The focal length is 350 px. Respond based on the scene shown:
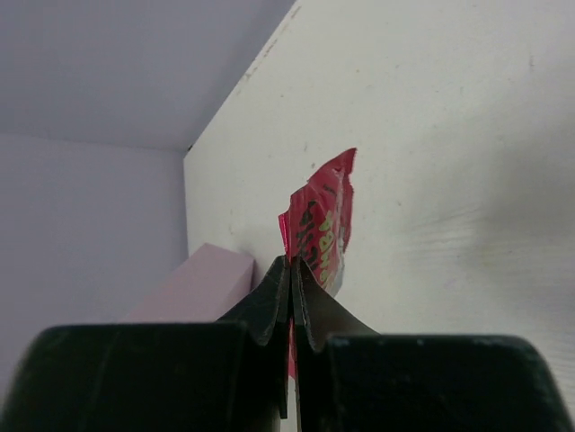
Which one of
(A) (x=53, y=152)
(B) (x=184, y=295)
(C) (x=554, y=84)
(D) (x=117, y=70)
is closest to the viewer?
(C) (x=554, y=84)

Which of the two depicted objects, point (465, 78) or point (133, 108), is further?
point (133, 108)

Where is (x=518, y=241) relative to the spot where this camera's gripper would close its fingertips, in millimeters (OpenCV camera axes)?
(133, -6, 56)

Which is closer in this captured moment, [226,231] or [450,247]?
[450,247]

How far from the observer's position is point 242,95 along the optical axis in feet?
1.86

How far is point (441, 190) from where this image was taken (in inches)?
9.86

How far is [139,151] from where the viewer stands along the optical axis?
2.897 feet

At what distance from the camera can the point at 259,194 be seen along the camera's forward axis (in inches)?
20.21

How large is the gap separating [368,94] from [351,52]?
0.05m

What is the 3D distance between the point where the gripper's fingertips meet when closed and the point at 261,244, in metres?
0.36

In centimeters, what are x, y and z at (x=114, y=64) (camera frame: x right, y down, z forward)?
(-28.0, -24.4, 54.3)

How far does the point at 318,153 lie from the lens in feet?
1.25

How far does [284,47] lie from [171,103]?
325 mm

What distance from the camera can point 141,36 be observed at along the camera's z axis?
0.49 meters

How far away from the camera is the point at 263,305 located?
0.298 feet

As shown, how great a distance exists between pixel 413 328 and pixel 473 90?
17.6 cm

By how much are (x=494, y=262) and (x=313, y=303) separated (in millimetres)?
173

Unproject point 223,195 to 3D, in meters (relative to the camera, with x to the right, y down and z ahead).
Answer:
(-0.130, -0.047, 0.642)

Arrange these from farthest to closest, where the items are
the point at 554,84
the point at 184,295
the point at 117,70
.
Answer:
the point at 117,70
the point at 184,295
the point at 554,84

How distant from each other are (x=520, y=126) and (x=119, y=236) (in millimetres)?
827

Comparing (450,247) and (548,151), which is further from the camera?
(450,247)

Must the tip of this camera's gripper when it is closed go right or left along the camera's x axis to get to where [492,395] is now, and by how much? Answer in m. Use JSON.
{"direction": "right", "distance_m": 0.018}

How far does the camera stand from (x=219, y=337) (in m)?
0.03

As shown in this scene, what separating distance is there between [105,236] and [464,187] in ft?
2.61

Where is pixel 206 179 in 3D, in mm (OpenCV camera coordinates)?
(-185, -88, 737)

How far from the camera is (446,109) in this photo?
246 millimetres

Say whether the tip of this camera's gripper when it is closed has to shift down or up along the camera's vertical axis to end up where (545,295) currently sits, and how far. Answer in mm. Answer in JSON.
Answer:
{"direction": "down", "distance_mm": 23}
